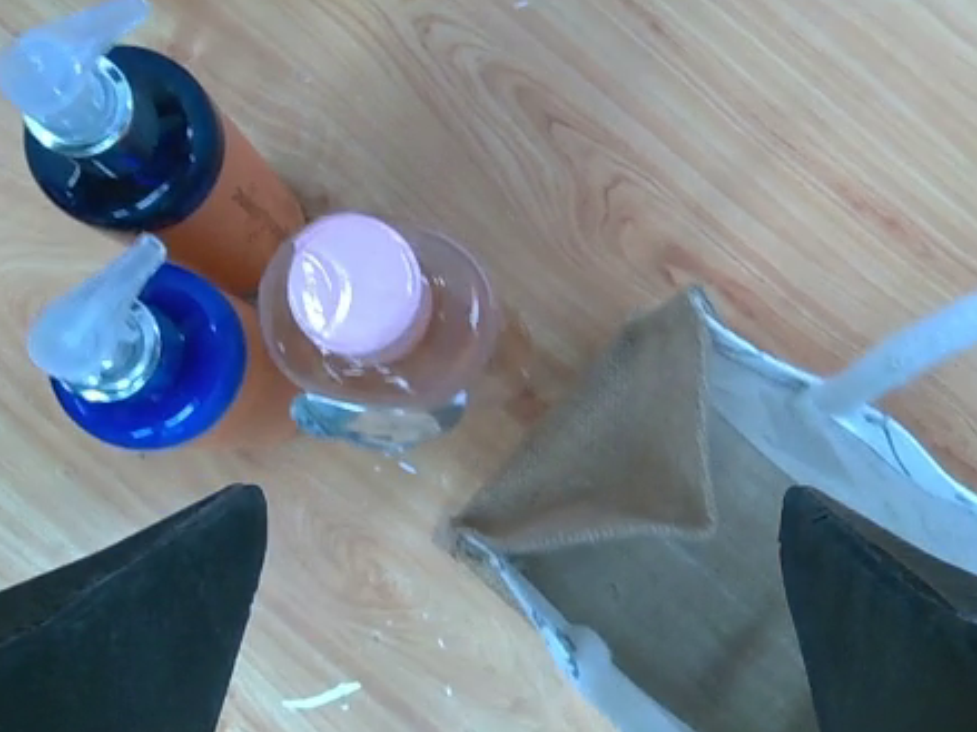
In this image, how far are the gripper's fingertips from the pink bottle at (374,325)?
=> 63 mm.
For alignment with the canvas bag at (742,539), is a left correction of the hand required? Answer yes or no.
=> No.
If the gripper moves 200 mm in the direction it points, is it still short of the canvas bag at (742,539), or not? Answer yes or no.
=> No.
